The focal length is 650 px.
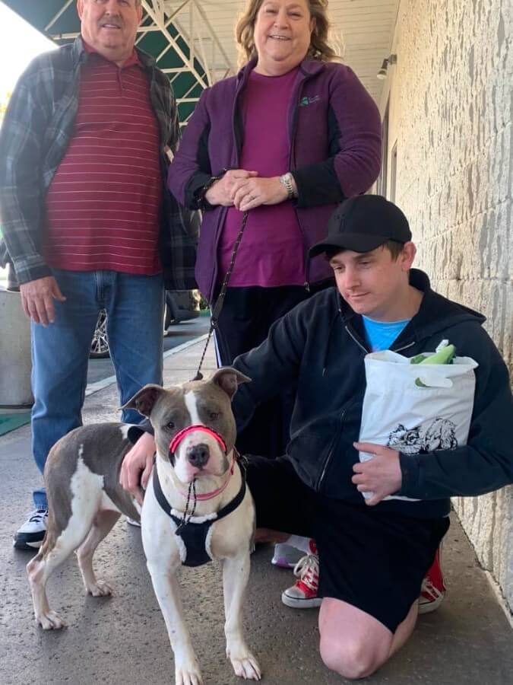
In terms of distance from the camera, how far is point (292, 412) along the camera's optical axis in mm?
3131

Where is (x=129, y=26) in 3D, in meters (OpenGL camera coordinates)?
(-0.65, 1.61, -3.29)

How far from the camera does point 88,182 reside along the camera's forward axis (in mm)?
3273

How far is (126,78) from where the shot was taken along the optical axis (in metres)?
3.37

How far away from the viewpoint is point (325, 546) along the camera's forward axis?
2.60 meters

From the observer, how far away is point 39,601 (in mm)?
2668

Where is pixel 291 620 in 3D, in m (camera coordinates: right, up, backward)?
(0.15, -1.16, -2.69)

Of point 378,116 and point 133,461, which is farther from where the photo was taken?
point 378,116

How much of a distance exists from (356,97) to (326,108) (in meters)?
0.14

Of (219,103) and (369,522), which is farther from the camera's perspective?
(219,103)

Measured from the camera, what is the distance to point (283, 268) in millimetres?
2930

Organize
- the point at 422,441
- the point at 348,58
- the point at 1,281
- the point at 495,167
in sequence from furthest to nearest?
the point at 348,58 → the point at 1,281 → the point at 495,167 → the point at 422,441

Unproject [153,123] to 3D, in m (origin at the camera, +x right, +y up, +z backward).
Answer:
(-0.55, 1.17, -3.45)

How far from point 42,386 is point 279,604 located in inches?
63.4

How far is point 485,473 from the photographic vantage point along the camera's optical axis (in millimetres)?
2215

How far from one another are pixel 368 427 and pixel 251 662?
3.10ft

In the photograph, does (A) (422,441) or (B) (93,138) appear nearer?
(A) (422,441)

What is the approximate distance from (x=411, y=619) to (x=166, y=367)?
667 centimetres

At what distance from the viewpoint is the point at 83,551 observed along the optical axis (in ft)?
9.55

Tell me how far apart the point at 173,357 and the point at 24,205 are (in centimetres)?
671

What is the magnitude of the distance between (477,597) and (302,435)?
41.1 inches

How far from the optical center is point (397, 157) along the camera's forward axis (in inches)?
349

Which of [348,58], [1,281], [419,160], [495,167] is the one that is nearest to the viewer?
[495,167]
